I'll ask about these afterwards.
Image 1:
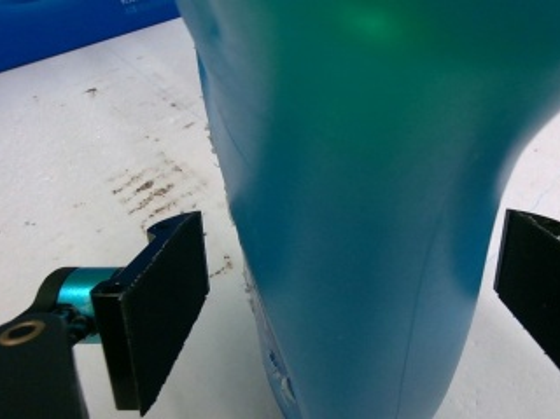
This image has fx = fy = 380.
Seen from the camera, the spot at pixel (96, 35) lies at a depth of 37.0 cm.
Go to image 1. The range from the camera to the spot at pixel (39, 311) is 7.0 cm.
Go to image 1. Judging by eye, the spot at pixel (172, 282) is 8.5 cm from the camera.
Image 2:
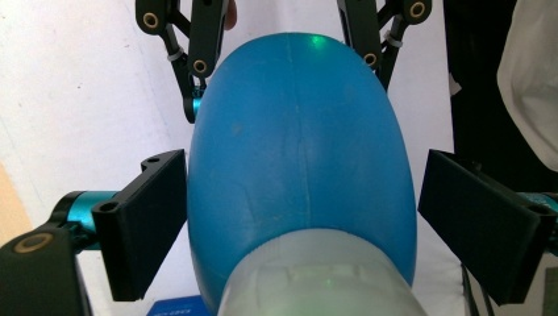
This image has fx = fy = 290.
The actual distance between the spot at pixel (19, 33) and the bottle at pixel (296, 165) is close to 37.6 cm.
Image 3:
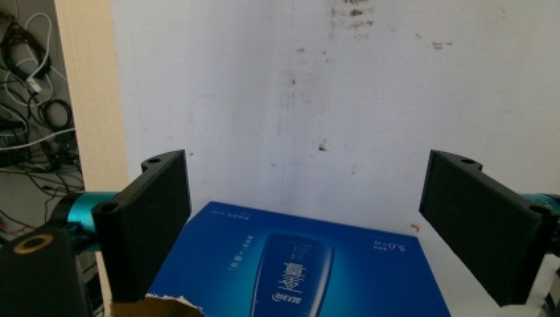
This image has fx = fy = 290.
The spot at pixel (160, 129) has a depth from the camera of 34.4 cm.
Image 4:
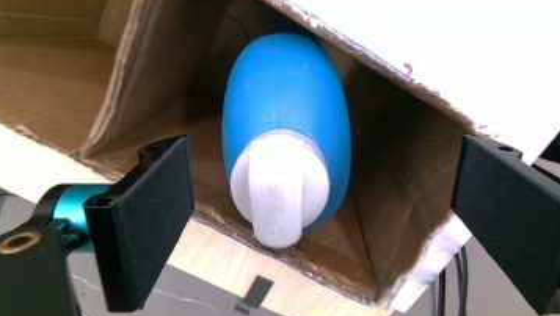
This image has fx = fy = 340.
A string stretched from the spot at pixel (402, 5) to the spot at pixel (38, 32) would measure 26.2 cm.
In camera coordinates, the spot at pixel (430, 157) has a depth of 17.9 cm.
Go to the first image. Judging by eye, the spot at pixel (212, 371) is 15.1 cm from the camera.
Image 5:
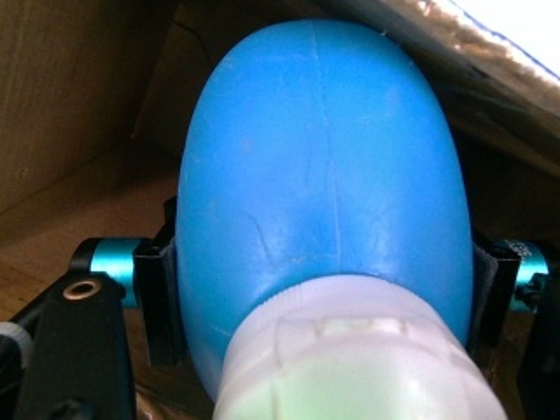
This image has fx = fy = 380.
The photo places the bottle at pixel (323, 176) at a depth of 7.1 cm.
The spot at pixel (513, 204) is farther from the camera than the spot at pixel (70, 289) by 6.5 cm.
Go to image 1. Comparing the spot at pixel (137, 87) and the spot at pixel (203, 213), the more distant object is the spot at pixel (137, 87).
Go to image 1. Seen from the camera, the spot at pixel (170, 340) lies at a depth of 8.2 cm.
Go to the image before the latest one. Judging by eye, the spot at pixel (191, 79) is 26.0 cm from the camera.
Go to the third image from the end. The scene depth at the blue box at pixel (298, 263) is 25.6 cm.
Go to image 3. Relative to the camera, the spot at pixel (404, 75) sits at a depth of 27.5 cm.
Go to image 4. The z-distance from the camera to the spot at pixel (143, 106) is 18.1 cm.
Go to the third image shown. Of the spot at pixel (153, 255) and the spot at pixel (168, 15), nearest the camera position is the spot at pixel (153, 255).
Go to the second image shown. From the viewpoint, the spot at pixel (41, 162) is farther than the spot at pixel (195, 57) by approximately 21.7 cm.
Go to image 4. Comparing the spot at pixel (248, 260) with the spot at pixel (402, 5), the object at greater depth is the spot at pixel (248, 260).
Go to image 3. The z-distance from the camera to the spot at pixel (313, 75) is 29.1 cm.
